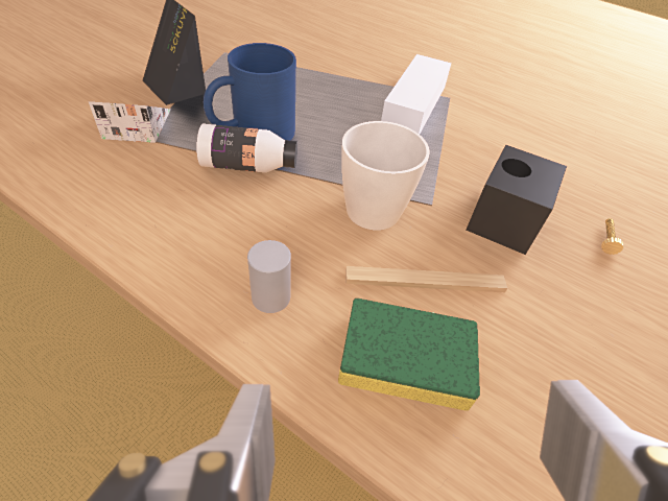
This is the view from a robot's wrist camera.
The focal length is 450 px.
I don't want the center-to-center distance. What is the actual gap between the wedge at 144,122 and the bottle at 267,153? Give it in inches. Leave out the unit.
2.7
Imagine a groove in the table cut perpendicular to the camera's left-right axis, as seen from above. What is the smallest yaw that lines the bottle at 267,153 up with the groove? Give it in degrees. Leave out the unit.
89
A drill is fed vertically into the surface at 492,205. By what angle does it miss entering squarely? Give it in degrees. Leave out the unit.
90
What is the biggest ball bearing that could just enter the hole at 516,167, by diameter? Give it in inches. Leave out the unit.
1.2
